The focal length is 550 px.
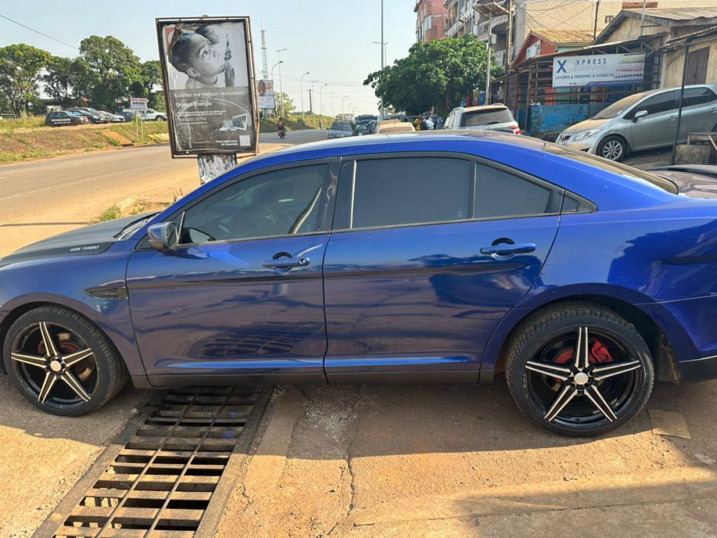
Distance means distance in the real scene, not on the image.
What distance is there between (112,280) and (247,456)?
1.25 m

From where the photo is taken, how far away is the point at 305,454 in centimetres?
304

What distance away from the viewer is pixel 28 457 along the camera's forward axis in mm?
3100

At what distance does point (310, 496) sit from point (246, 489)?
33cm

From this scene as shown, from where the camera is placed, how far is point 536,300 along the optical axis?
2803mm

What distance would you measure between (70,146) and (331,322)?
39742mm

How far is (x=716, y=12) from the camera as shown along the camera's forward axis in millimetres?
20953

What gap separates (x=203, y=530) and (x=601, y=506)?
179 centimetres

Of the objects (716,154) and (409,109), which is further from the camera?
(409,109)

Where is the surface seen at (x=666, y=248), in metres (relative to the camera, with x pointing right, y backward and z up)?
(1.51, -2.70, 0.10)

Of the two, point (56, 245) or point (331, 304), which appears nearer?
point (331, 304)

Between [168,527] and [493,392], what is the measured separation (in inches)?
80.6

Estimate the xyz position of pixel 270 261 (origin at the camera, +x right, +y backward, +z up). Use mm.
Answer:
(-475, -2967, 41)

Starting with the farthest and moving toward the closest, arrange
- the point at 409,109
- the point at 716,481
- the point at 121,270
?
the point at 409,109 > the point at 121,270 > the point at 716,481

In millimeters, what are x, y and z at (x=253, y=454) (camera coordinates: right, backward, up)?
(-578, -3035, -1019)

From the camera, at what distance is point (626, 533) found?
7.52 feet

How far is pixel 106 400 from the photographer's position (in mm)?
3398

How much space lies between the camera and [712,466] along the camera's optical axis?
2.71m

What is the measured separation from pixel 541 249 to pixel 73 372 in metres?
2.83

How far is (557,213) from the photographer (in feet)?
9.27

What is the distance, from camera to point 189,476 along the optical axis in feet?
9.54

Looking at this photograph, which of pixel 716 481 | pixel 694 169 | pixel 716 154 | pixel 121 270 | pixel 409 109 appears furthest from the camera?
pixel 409 109

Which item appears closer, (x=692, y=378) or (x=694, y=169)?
(x=692, y=378)
